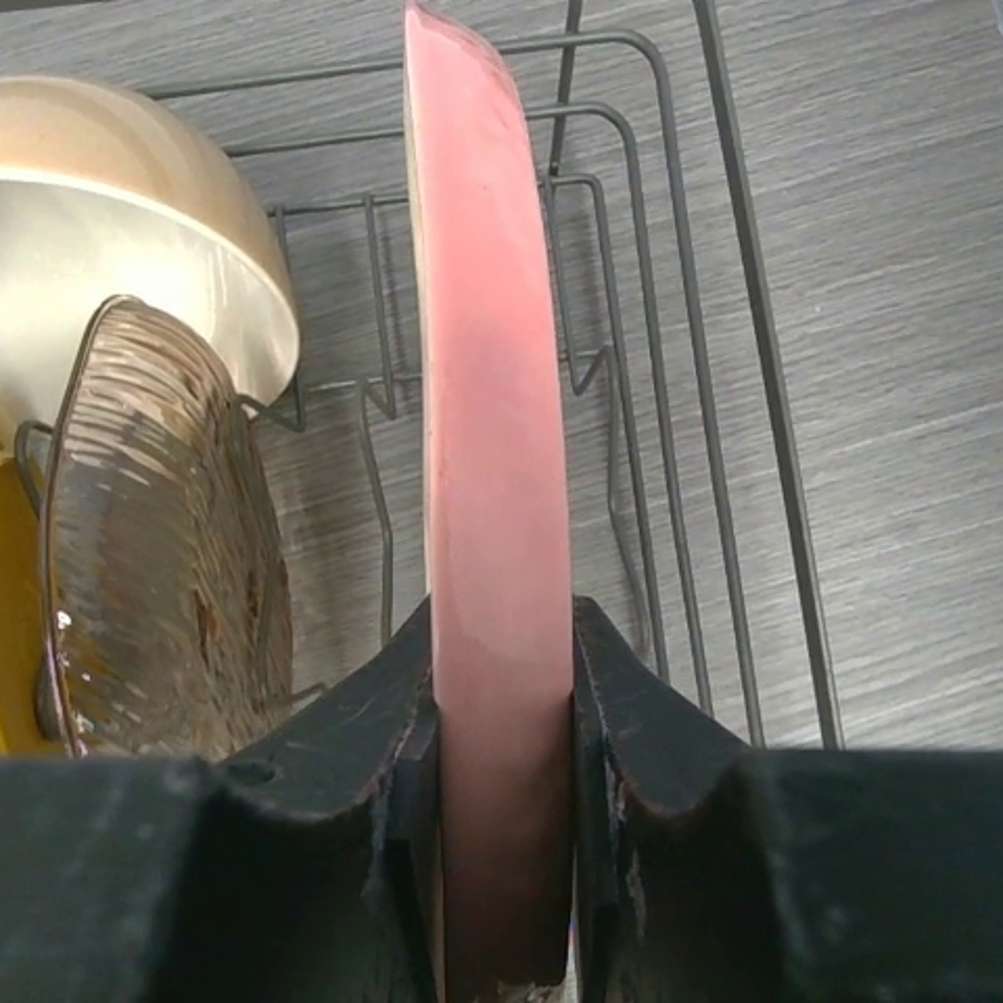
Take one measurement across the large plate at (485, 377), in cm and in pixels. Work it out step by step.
True size ≈ 1.6 cm
Edge pixels: (426, 502), (568, 497)
Size in the image = √((568 − 426)² + (502 − 497)²) = 142 px
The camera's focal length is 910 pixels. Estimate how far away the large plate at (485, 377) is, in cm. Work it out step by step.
Distance = focal length × true size / size in the image = 910 × 1.6 / 142 = 10.3 cm
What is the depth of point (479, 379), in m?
0.105
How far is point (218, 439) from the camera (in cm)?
21.6
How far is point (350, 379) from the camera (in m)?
0.315
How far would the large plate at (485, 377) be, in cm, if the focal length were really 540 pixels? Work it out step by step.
Distance = focal length × true size / size in the image = 540 × 1.6 / 142 = 6.1 cm
